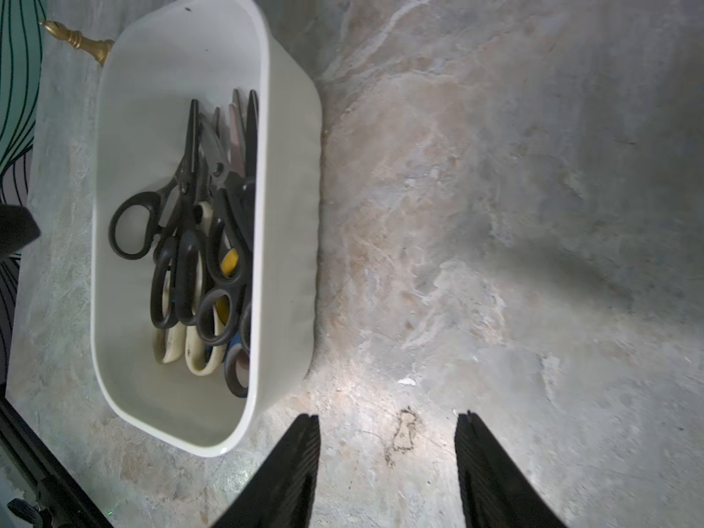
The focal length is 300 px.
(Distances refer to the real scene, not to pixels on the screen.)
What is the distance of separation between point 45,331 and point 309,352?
1.421 ft

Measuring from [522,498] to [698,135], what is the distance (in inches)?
6.44

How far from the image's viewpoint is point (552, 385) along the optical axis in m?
0.145

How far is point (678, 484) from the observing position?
0.121m

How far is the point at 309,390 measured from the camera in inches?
8.82

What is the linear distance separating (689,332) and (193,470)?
1.224 ft

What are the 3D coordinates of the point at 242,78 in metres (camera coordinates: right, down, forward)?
(-0.085, -0.137, 0.242)

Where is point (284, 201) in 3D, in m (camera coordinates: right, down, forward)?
(-0.036, -0.033, 0.170)

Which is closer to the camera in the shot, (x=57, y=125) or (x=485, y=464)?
(x=485, y=464)

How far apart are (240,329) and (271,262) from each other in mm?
59

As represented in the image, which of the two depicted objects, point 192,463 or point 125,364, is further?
point 192,463

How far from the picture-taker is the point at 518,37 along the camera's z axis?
0.151m

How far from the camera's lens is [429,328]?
177 millimetres

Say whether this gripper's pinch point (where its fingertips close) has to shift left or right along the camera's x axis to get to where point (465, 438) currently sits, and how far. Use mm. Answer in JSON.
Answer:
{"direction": "right", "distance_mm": 25}

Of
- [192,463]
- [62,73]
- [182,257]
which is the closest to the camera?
[182,257]

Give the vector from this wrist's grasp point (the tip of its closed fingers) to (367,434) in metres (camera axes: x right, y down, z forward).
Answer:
(0.001, 0.058, 0.105)

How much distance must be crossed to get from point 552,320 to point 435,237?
74 mm

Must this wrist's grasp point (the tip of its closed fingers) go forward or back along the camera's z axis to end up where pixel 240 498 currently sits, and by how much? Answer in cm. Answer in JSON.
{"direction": "back", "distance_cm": 2.9}

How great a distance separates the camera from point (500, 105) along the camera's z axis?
0.156 meters

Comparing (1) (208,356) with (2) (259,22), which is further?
(1) (208,356)

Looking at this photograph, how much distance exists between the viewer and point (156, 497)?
1.044 ft

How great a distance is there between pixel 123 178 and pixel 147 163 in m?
0.020

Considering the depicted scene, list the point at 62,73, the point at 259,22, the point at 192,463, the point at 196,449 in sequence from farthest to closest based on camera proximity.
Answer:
the point at 62,73 > the point at 192,463 > the point at 196,449 > the point at 259,22

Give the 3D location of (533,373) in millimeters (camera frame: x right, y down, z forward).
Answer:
(97, 55, 149)

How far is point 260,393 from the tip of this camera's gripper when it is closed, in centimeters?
8.7

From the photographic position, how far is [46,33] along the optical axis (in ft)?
1.424

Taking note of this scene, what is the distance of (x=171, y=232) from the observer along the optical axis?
25.0 cm
